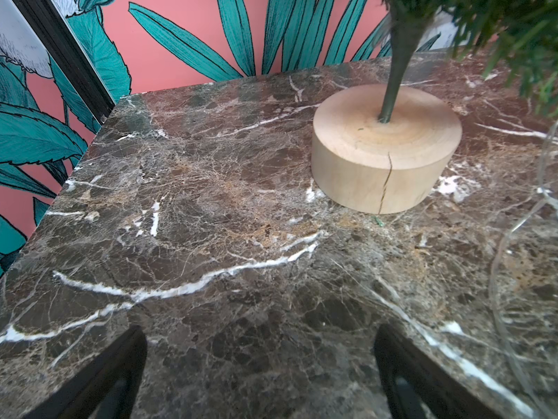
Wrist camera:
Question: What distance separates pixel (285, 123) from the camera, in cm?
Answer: 28.7

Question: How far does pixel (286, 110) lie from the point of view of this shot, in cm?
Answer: 30.2

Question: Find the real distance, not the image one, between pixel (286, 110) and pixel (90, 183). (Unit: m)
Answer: 0.249

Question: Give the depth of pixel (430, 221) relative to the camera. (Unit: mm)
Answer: 196

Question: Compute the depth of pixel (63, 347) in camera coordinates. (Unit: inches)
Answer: 6.1

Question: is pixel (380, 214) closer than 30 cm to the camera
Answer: yes

